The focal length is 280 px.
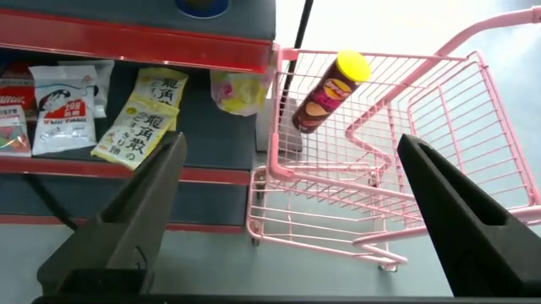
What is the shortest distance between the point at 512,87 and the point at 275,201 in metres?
1.790

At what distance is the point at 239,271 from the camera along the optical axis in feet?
3.501

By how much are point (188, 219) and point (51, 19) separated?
804mm

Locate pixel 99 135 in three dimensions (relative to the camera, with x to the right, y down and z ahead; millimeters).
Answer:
(-415, -44, 675)

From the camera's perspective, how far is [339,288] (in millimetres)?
1103

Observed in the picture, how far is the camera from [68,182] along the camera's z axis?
99.2 centimetres

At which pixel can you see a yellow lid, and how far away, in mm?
(353, 66), 490 mm

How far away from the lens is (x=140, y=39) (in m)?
0.311

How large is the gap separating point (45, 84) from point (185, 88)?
32.6 centimetres

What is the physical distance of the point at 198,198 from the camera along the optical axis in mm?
1030

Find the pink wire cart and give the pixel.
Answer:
[397, 57]

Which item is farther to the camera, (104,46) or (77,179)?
(77,179)

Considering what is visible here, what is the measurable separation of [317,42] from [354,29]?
310 mm

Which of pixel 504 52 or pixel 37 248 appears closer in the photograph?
pixel 37 248

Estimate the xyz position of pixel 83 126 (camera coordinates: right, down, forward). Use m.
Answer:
(-0.443, -0.065, 0.658)

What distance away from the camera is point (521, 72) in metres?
1.873

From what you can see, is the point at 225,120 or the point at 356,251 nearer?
the point at 225,120

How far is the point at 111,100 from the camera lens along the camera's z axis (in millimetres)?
724

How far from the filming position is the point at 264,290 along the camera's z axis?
3.426ft
